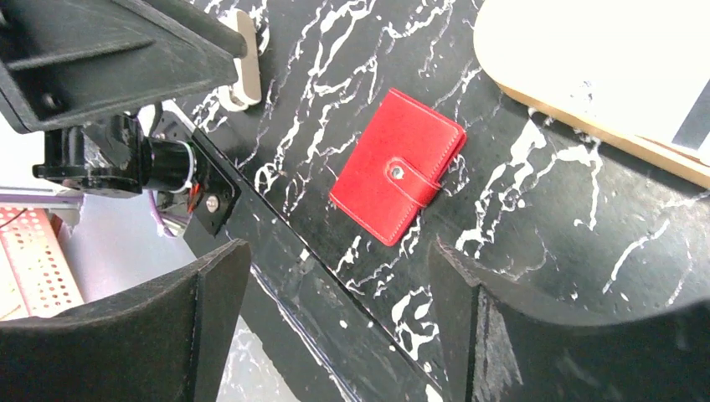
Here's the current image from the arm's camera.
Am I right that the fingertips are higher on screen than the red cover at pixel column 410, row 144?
No.
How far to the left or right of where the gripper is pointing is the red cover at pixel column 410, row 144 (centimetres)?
Approximately 5.1 cm to the right.
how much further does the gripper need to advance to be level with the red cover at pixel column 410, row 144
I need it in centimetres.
Close to 12.6 cm.
